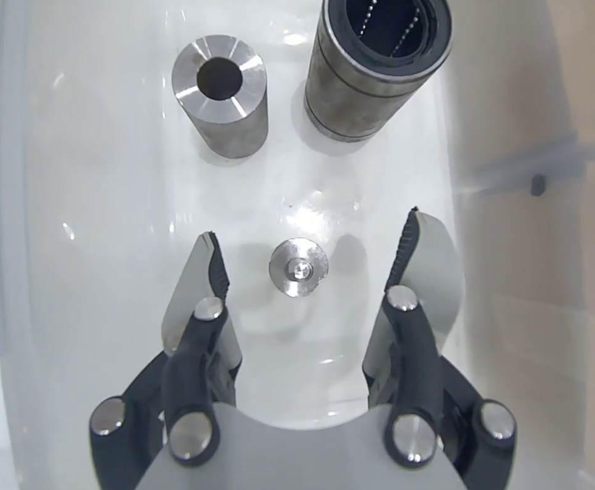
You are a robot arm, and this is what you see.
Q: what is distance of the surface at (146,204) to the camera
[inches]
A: About 6.5 in.
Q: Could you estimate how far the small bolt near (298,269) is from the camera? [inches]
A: About 5.1 in.
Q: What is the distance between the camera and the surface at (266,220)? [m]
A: About 0.172 m.
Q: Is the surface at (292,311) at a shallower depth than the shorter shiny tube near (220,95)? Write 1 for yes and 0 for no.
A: 0
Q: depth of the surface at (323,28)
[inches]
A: About 4.0 in.
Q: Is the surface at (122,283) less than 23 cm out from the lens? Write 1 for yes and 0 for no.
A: 1
